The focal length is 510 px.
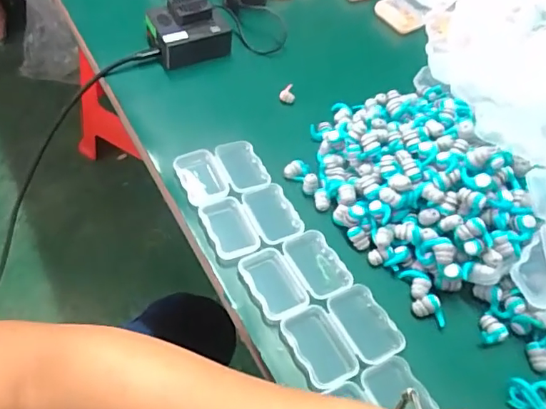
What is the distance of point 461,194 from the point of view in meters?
0.411

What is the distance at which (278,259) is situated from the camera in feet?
1.357

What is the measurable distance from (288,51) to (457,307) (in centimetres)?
32.3

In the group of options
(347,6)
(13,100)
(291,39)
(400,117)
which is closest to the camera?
(400,117)

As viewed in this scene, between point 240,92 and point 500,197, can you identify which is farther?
point 240,92

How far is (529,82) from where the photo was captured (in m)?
0.537

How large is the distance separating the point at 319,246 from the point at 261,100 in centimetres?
17.7

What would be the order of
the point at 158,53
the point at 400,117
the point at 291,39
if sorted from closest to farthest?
1. the point at 400,117
2. the point at 158,53
3. the point at 291,39

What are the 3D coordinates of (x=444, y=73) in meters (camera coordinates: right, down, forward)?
(0.173, -0.135, 0.550)

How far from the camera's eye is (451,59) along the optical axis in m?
0.556

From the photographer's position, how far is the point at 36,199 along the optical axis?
4.143 feet

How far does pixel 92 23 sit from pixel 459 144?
467mm

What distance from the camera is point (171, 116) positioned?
50.2 centimetres

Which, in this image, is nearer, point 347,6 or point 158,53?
point 158,53

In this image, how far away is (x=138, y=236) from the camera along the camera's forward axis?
124.3 cm

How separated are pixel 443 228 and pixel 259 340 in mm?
168

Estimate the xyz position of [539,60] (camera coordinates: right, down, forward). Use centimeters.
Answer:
(26.9, -14.8, 56.1)

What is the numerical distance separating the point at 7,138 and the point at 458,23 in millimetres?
1301

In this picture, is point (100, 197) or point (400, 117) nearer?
point (400, 117)

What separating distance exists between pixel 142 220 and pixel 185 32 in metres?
0.808

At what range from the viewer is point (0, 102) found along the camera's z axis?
4.913ft

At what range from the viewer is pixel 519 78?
0.541 metres

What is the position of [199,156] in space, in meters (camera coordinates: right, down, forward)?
(-0.067, -0.043, 0.454)
